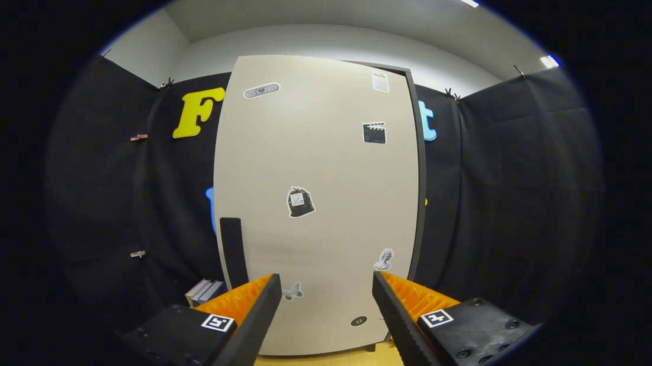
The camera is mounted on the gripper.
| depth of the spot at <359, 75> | 327 millimetres. |
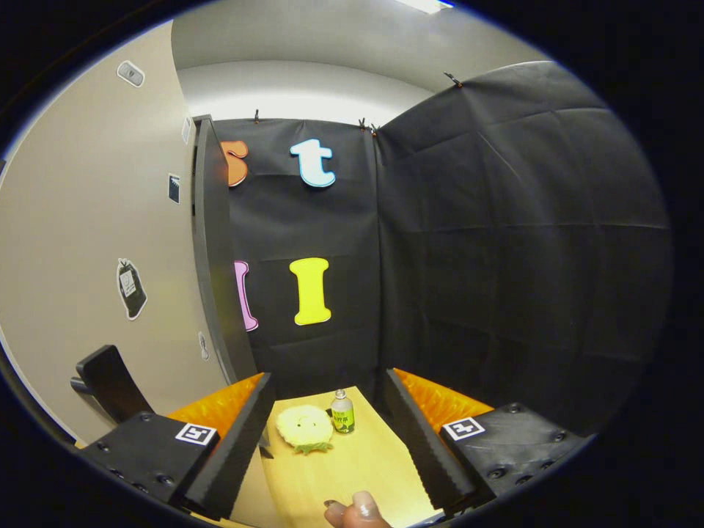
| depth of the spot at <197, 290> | 325 millimetres. |
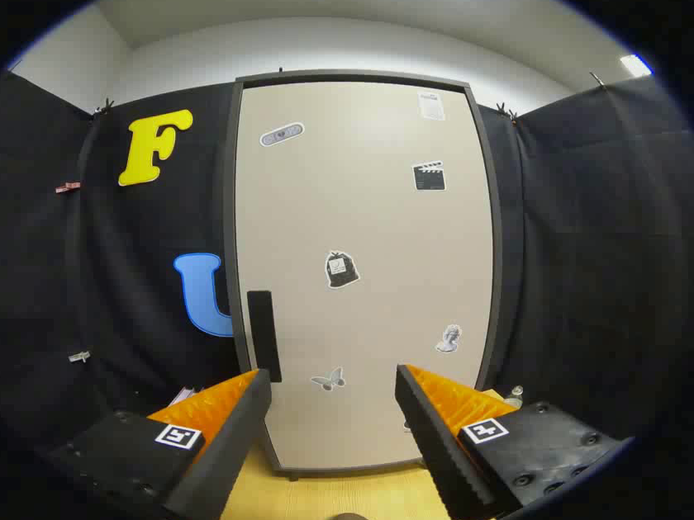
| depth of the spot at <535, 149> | 902 millimetres. |
